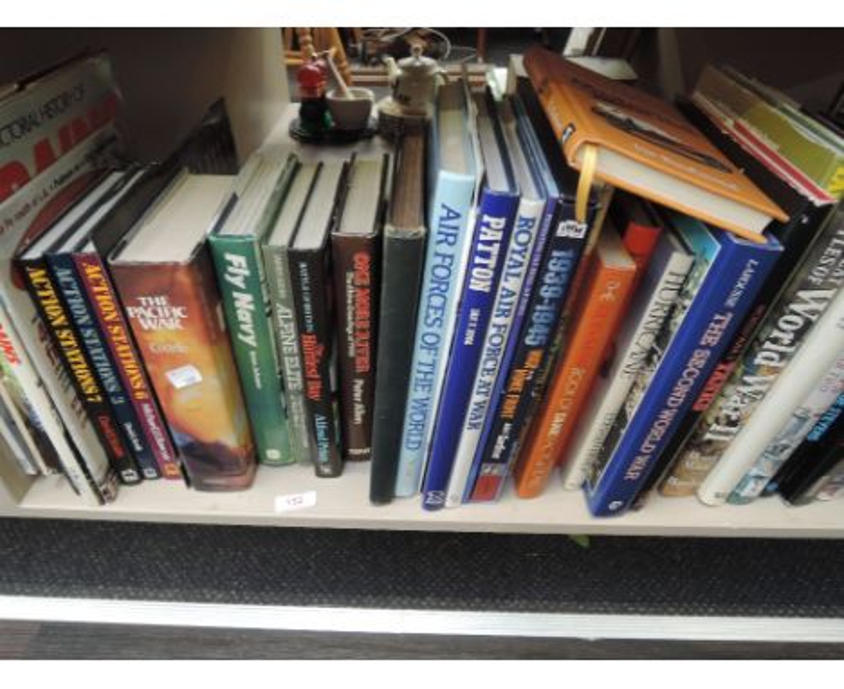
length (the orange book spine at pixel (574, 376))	23.5 centimetres.
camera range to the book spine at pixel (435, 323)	59.8 centimetres.
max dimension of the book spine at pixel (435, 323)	27.7 centimetres.
